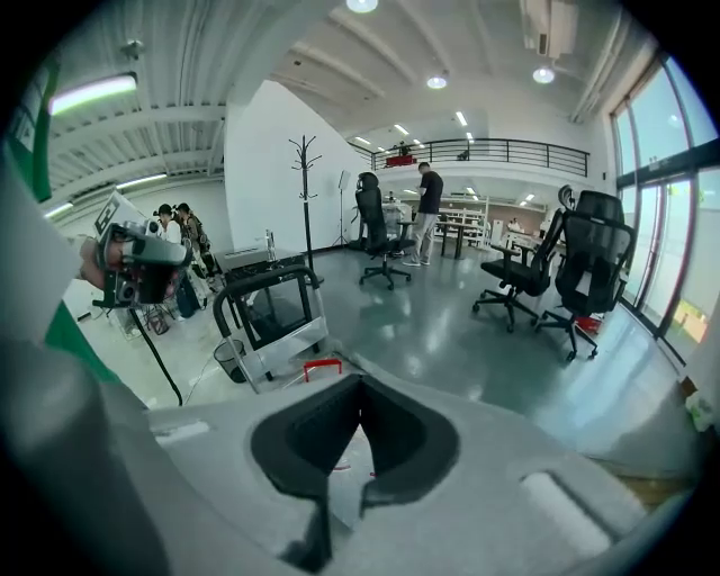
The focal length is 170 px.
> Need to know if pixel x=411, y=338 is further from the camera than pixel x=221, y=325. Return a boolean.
true
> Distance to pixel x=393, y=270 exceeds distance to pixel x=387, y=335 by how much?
Pixel x=393, y=270 is farther by 874 mm.
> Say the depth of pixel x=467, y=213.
The camera is 4515 mm from pixel x=467, y=213.
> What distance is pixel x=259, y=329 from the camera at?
That's 1020 mm.
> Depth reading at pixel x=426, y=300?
Roughly 1526 mm.
